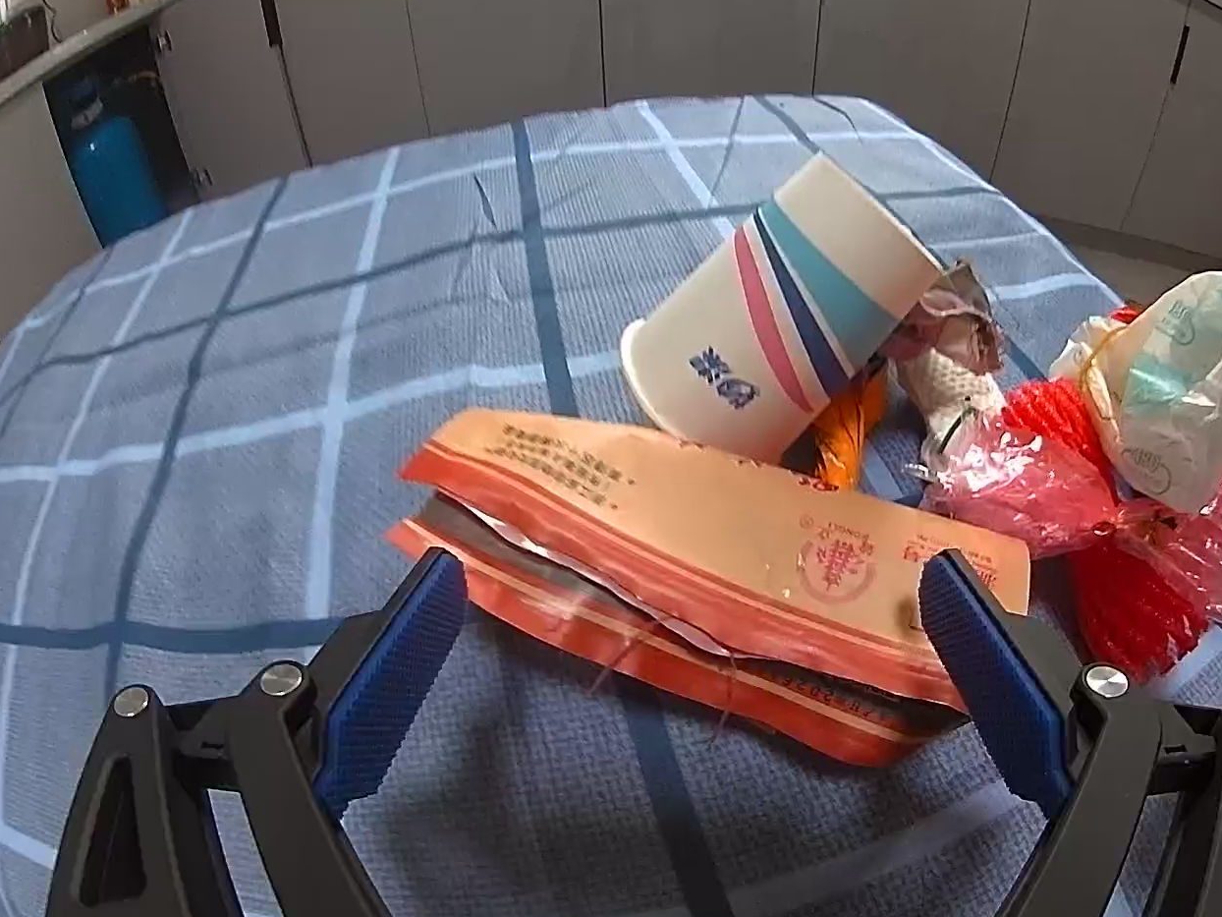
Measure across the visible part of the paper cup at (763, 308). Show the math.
Real size ≈ 5.4 cm
Opposite edges: (708, 257), (844, 385)
Apparent size = √((844 − 708)² + (385 − 257)²) = 187 px
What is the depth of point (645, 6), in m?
0.991
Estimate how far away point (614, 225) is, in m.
0.326
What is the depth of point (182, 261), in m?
0.329
